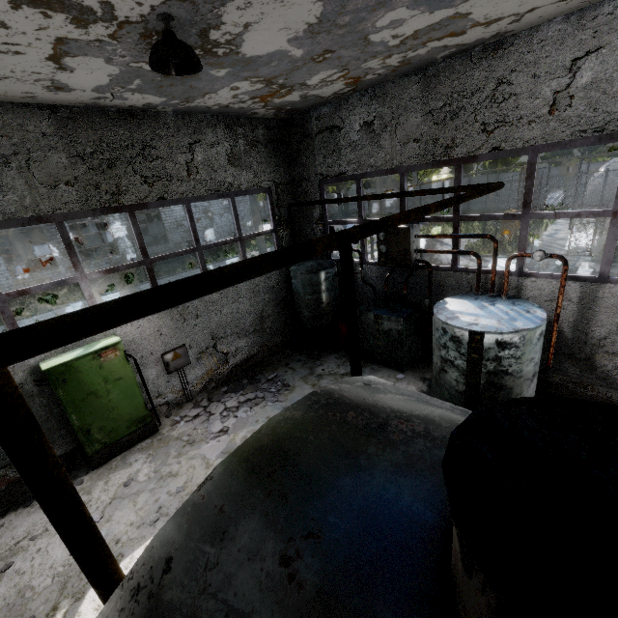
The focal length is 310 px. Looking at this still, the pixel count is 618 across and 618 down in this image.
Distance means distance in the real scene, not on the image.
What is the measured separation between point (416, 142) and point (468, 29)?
2.19 meters

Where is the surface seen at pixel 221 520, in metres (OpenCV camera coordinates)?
(-0.37, 0.90, 1.31)

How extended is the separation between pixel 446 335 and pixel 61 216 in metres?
7.80

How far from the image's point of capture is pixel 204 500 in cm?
141

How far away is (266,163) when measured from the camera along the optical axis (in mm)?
9000

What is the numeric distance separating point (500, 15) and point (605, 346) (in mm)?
5977

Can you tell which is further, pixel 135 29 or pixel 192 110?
pixel 192 110

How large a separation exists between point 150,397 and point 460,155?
877 centimetres

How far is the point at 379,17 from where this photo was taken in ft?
13.6

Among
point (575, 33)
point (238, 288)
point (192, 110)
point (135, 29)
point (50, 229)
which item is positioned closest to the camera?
point (135, 29)

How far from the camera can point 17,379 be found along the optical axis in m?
5.80

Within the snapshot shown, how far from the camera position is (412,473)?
133 cm

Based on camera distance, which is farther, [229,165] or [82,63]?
[229,165]

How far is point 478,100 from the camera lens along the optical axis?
5.96 m

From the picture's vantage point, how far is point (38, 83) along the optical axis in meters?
4.65

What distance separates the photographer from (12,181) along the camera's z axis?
533 centimetres

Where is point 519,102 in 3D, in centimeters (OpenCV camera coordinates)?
(380, -371, 556)

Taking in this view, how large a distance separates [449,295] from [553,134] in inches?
144

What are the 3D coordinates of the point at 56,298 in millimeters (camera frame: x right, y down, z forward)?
(-17621, -708, 21562)

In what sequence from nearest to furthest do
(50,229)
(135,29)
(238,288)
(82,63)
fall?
1. (135,29)
2. (82,63)
3. (238,288)
4. (50,229)

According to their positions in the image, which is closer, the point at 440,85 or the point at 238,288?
the point at 440,85

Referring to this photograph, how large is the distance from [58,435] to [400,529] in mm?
7857

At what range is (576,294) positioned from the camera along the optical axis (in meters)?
5.97
